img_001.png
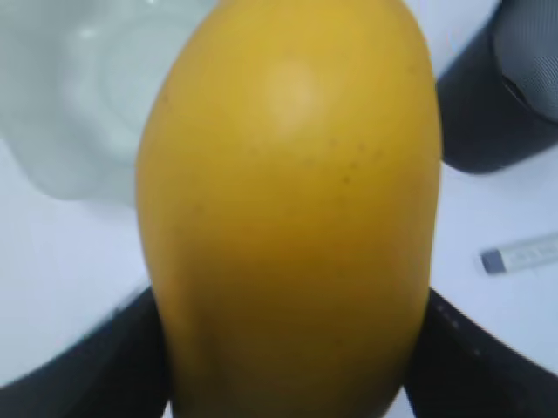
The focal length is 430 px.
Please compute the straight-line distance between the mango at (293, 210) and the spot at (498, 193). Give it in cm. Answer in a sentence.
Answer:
The segment joining the mango at (293, 210) and the spot at (498, 193) has a length of 28.1 centimeters.
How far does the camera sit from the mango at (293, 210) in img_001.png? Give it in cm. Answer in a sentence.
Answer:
The distance between the lens and the mango at (293, 210) in img_001.png is 6.8 centimeters.
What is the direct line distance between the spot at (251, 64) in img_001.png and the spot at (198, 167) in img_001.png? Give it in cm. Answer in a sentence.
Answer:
Going straight from the spot at (251, 64) in img_001.png to the spot at (198, 167) in img_001.png covers 1.9 centimeters.
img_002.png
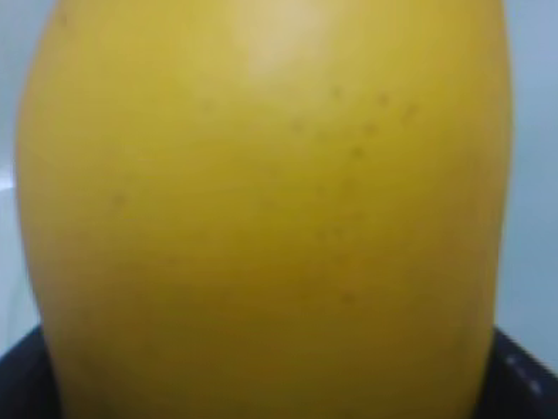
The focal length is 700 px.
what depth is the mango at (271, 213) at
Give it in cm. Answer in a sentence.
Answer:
The mango at (271, 213) is at a depth of 6.7 centimeters.
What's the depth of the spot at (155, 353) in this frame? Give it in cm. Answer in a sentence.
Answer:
The spot at (155, 353) is at a depth of 7.5 centimeters.
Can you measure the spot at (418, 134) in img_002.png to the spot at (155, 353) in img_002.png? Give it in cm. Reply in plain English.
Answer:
Straight-line distance, the spot at (418, 134) in img_002.png to the spot at (155, 353) in img_002.png: 3.6 centimeters.
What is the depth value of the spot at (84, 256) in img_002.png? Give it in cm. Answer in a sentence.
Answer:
Relative to the camera, the spot at (84, 256) in img_002.png sits at a depth of 7.4 centimeters.
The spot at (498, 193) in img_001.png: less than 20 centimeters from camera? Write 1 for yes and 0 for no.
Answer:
0
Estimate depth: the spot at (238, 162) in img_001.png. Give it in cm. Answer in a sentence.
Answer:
From the look of it, the spot at (238, 162) in img_001.png is 6.8 centimeters from the camera.
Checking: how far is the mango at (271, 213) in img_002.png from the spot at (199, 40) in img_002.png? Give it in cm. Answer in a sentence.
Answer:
The straight-line distance between the mango at (271, 213) in img_002.png and the spot at (199, 40) in img_002.png is 1.8 centimeters.
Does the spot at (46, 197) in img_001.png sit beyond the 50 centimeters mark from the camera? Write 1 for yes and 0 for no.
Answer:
0
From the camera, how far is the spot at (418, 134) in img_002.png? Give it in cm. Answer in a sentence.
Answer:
Measured from the camera, the spot at (418, 134) in img_002.png is 7.0 centimeters away.
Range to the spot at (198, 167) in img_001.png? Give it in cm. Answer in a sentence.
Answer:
Measured from the camera, the spot at (198, 167) in img_001.png is 7.0 centimeters away.
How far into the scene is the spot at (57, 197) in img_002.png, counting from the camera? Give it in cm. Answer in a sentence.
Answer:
The distance from the camera to the spot at (57, 197) in img_002.png is 7.5 centimeters.
